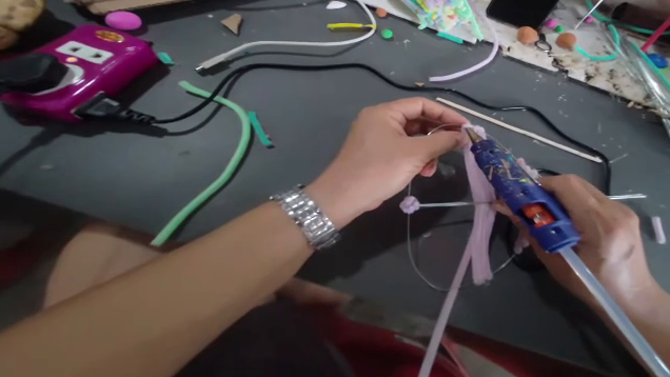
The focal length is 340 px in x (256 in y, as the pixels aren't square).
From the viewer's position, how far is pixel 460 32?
0.347m

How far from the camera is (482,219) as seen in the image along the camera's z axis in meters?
0.275

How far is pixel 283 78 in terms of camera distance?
13.14 inches

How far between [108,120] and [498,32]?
1.334 ft

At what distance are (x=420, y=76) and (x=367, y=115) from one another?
0.459 feet

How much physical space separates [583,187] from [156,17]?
435 millimetres

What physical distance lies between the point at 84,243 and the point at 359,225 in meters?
0.220

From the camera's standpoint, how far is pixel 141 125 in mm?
313

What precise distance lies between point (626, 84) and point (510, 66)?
0.524 ft

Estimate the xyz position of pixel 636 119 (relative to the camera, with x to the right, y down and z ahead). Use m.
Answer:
(0.363, -0.098, 0.333)

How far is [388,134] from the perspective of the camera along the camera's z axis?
23.1 centimetres

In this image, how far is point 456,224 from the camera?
295 millimetres

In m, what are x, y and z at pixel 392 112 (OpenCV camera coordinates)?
(0.040, -0.072, 0.244)

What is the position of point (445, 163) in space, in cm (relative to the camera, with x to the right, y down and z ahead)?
(10.1, -2.7, 30.9)

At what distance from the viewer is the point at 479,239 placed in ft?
0.907

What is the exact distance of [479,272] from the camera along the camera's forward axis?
28.0 centimetres

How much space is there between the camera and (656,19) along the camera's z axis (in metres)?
0.333
